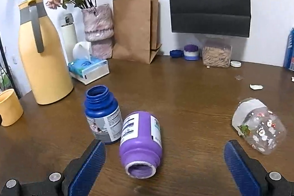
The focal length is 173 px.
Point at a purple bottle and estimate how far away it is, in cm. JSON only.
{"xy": [141, 144], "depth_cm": 22.4}
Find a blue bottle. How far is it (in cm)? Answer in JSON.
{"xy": [103, 113], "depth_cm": 26.9}
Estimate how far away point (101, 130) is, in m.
0.28
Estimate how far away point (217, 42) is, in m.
0.58
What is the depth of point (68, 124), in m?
0.35
